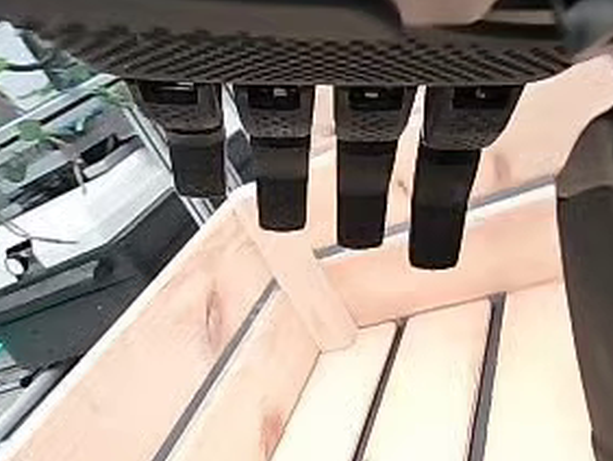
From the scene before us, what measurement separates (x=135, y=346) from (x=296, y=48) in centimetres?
27.5

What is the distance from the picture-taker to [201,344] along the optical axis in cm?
36.6

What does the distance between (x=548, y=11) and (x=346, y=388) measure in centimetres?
36.0

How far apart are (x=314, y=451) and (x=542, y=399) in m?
0.131

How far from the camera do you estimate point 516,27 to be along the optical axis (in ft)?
0.226

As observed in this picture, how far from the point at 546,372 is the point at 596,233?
11.03 inches

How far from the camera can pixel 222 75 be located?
8.6cm

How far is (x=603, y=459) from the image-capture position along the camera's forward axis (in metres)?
0.089

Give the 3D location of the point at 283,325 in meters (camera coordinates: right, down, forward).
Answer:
(-0.014, 0.062, 0.427)

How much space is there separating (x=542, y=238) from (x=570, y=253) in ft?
1.124

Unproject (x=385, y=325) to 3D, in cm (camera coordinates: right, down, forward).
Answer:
(5.4, 6.4, 44.2)

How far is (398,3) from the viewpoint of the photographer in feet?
0.198

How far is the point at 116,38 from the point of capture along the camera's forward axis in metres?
0.072

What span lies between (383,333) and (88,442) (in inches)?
8.28

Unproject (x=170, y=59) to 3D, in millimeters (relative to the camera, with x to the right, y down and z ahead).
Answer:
(-16, -20, 80)

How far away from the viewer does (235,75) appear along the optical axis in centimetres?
8.6

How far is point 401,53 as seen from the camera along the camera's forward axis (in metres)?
0.075

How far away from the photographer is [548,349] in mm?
341
